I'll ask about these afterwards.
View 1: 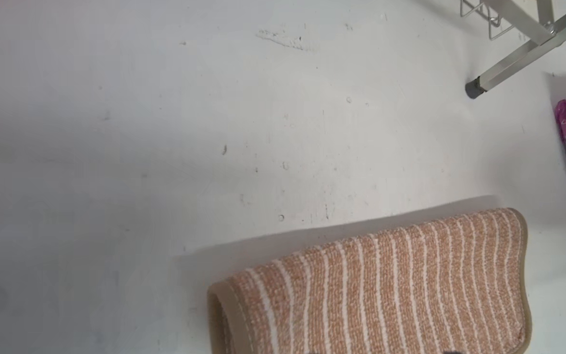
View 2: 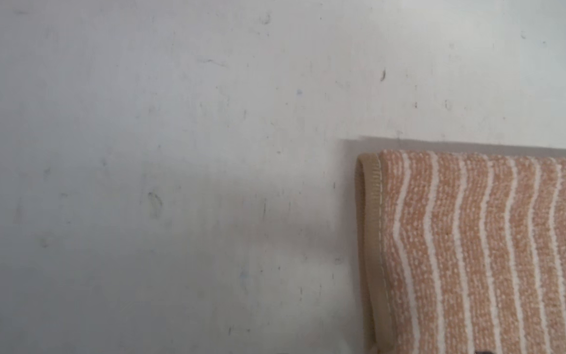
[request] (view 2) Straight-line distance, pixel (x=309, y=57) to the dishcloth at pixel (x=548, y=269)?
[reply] About 14.5 cm
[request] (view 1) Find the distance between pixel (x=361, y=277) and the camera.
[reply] About 20.1 cm
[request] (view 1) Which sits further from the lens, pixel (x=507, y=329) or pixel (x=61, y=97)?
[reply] Pixel (x=507, y=329)
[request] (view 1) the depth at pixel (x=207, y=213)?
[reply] About 18.6 cm
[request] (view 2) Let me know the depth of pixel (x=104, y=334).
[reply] About 11.5 cm
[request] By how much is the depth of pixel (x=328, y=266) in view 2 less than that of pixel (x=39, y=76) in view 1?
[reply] 4.5 cm
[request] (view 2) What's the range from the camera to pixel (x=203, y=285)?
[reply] About 12.0 cm
